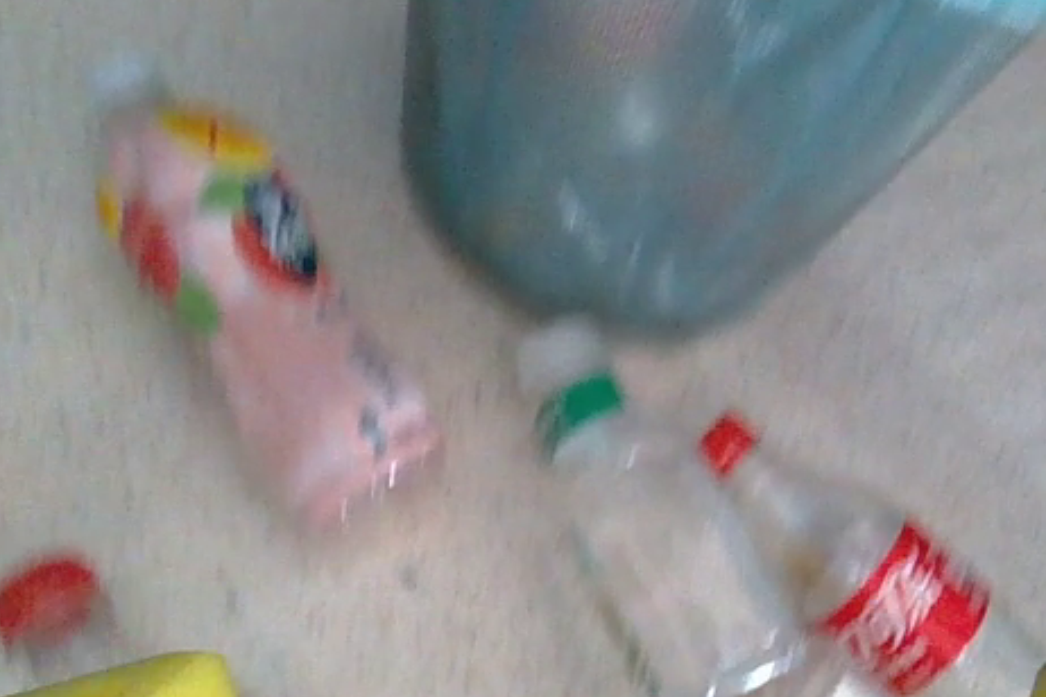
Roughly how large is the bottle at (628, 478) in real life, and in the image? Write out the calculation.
True size ≈ 16.3 cm
Edge pixels: (552, 325), (737, 695)
Size in the image = √((737 − 552)² + (695 − 325)²) = 414 px
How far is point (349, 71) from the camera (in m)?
0.446
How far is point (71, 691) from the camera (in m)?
0.081
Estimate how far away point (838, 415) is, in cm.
44.4
